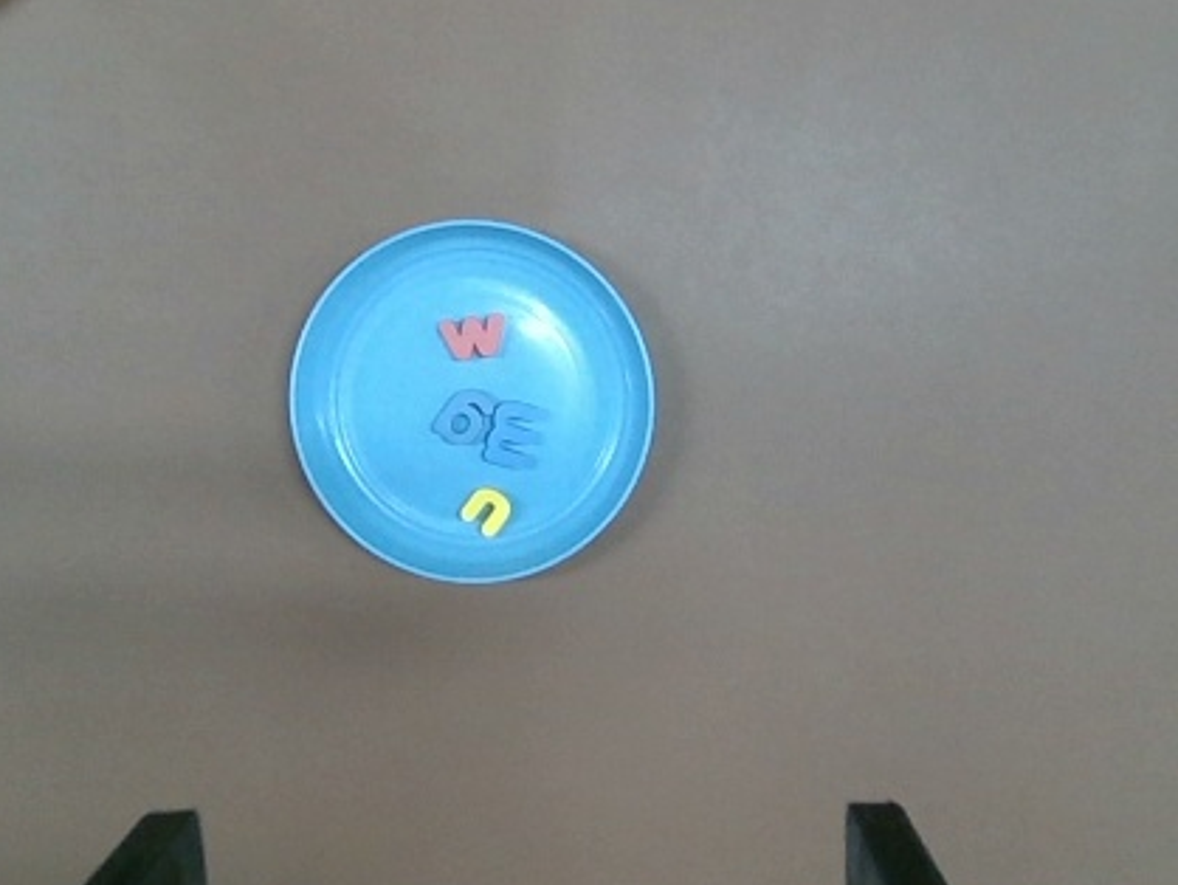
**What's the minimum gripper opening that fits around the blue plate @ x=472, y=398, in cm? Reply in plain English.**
The width across the blue plate @ x=472, y=398 works out to 19.6cm.

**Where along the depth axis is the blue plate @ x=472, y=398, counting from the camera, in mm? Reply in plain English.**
In camera coordinates, the blue plate @ x=472, y=398 has a depth of 613mm.

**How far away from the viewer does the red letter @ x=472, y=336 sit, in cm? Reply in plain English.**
From the lens, the red letter @ x=472, y=336 is about 61.0cm away.

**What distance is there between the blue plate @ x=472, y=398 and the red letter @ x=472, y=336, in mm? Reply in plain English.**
The 3D distance between the blue plate @ x=472, y=398 and the red letter @ x=472, y=336 comes to 35mm.

